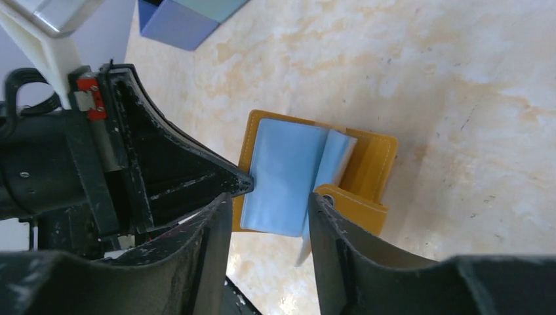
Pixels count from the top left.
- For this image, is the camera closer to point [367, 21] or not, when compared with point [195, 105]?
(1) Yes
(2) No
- 1
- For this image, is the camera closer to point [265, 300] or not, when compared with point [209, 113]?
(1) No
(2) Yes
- 2
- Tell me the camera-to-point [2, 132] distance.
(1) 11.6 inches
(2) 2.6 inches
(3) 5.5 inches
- 3
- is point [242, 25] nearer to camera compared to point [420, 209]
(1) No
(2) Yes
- 1
